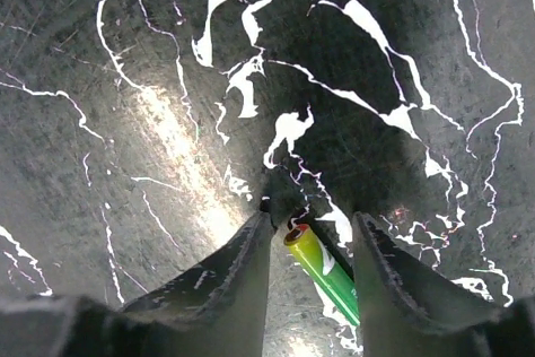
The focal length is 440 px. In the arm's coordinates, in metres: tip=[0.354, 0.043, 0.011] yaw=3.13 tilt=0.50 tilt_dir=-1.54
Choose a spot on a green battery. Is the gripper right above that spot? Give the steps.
Green battery: pixel (303, 242)
Where the gripper would land: (313, 222)
Offset right in the picture ≈ -0.004 m
Offset up in the picture ≈ -0.004 m
Picture right, in the arm's axes = (cos(yaw), sin(yaw)) = (cos(3.13), sin(3.13)) = (-1.000, 0.012)
Picture up, in the arm's axes = (-sin(yaw), cos(yaw)) = (-0.012, -1.000)
Move = offset right * picture right + offset up * picture up = -0.004 * (-1.000, 0.012) + (-0.004) * (-0.012, -1.000) = (0.004, 0.004) m
New position = tip + move = (0.354, 0.043) + (0.004, 0.004) = (0.358, 0.047) m
Length of the move = sqrt(0.004^2 + 0.004^2) = 0.006 m
Lined up (within 0.02 m)? 0.006 < 0.02, so yes
